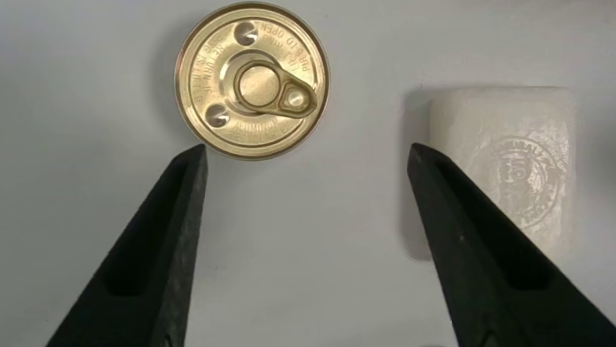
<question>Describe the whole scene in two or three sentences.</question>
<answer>Two dark gripper fingers reach in from the bottom of the view over a plain grey surface. A round gold can with a pull tab sits at the upper left, and a pale, rounded block that looks like a bar of soap lies on the right, partly hidden by a finger.</answer>
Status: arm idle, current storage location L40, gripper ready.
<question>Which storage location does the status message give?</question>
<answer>Location L40</answer>
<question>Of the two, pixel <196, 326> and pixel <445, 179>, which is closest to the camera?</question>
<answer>pixel <445, 179></answer>
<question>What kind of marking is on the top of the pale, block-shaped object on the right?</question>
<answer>A circular stamped emblem</answer>
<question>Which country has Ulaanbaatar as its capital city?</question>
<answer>Ulaanbaatar is the capital of Mongolia.</answer>
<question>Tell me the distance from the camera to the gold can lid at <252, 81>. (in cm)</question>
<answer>19.3</answer>
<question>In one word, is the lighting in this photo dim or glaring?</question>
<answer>Dim</answer>
